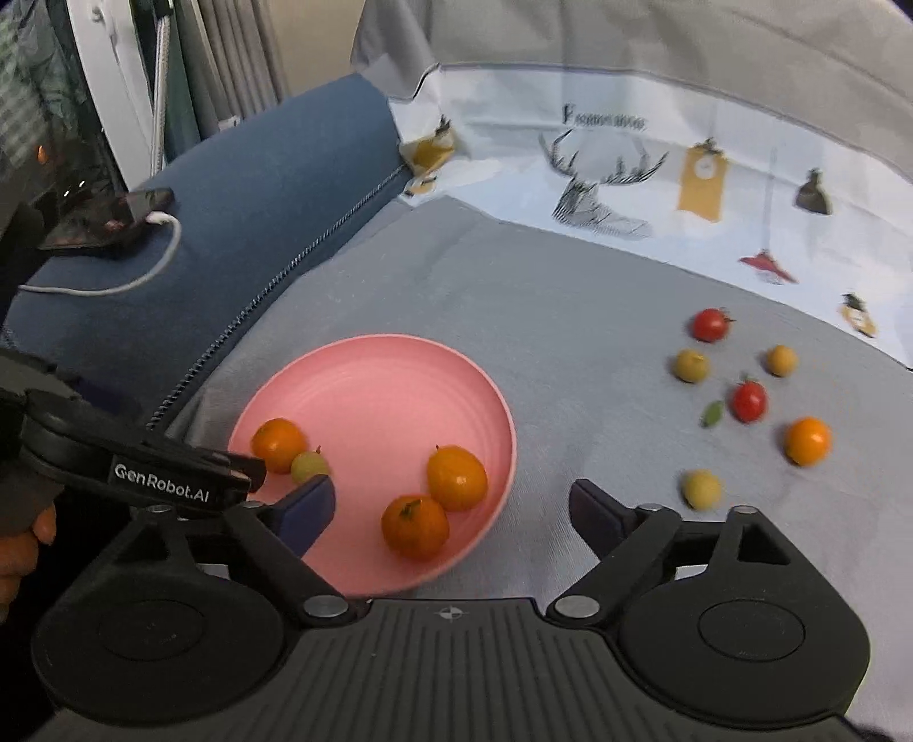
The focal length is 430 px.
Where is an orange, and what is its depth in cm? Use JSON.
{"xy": [413, 524], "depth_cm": 22.9}
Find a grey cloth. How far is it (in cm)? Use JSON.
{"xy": [578, 328], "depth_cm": 36.0}
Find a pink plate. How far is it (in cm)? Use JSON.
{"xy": [375, 400], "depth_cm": 31.4}
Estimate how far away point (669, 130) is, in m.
0.43
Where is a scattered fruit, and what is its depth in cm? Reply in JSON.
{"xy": [280, 439], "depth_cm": 26.9}
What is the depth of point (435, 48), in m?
0.47
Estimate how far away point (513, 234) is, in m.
0.46
